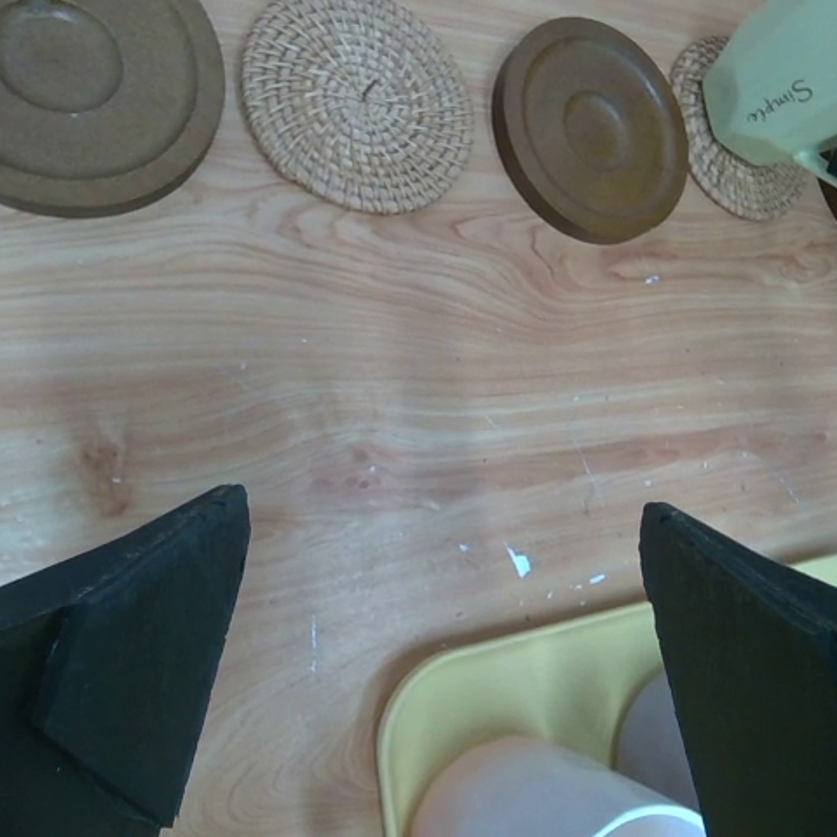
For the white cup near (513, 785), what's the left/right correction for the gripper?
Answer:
Close to 2.5 cm right.
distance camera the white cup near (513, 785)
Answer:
Roughly 23.0 cm from the viewpoint.
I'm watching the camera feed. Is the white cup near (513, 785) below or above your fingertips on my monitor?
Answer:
The white cup near (513, 785) appears below the fingertips in the shot.
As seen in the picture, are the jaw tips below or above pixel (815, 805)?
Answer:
In the picture, the jaw tips are above pixel (815, 805).
